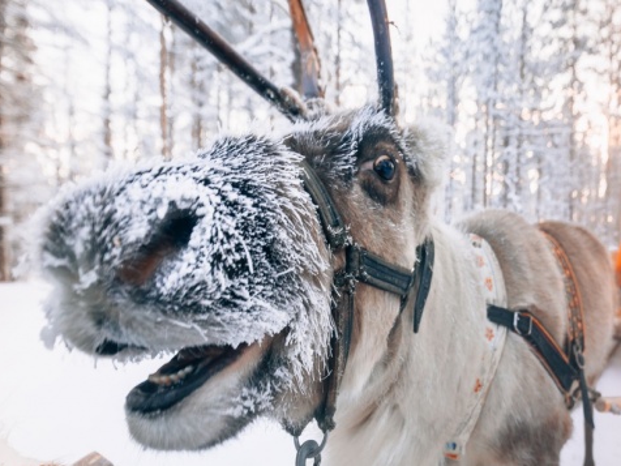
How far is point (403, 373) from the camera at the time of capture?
5.66 ft

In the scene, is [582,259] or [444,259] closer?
[444,259]

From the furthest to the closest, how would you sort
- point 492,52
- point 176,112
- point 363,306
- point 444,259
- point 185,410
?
point 176,112, point 492,52, point 444,259, point 363,306, point 185,410

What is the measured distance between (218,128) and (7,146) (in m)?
12.8

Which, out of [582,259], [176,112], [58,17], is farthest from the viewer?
[176,112]

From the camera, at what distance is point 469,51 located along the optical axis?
6.45 metres

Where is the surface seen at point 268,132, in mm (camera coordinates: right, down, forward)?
(-145, -332, 1368)

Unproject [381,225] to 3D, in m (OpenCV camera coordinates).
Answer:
(0.24, -0.03, 1.48)

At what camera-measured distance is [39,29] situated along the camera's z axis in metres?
10.2

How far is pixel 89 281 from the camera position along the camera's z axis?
2.45 ft

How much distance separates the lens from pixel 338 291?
1256mm

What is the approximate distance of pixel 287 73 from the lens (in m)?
8.67

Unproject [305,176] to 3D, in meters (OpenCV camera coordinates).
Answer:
(-0.02, -0.17, 1.24)

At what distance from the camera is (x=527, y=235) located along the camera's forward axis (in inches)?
106

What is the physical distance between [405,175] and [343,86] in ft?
32.4

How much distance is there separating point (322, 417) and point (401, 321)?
0.50 metres

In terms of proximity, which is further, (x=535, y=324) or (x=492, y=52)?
(x=492, y=52)

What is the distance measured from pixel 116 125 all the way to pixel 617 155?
24.1 metres

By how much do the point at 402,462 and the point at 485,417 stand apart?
48 cm

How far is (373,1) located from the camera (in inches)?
56.2

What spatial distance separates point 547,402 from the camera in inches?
87.5

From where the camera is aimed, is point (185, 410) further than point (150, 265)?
Yes

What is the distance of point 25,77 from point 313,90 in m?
11.5
